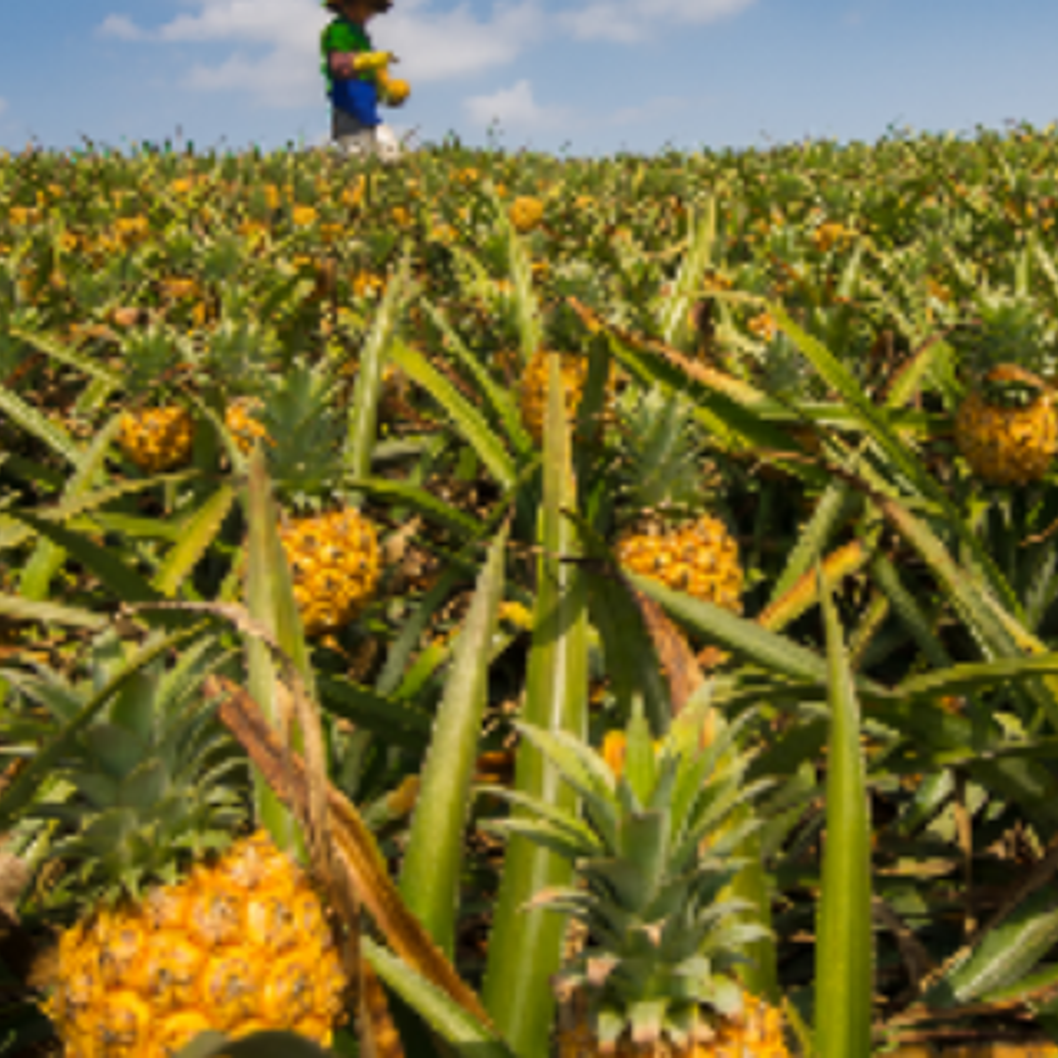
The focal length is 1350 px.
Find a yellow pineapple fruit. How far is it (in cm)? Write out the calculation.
Position in the image: (319, 500)
Endpoints: (292, 371), (342, 626)
Size in pixels = √((342 - 292)² + (626 - 371)²) = 260 px
True size ≈ 25.2 cm
Depth = focal length × true size / size in pixels = 1350 × 25.2 / 260 = 130.8 cm
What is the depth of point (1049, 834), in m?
1.118
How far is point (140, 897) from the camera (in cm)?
77.7
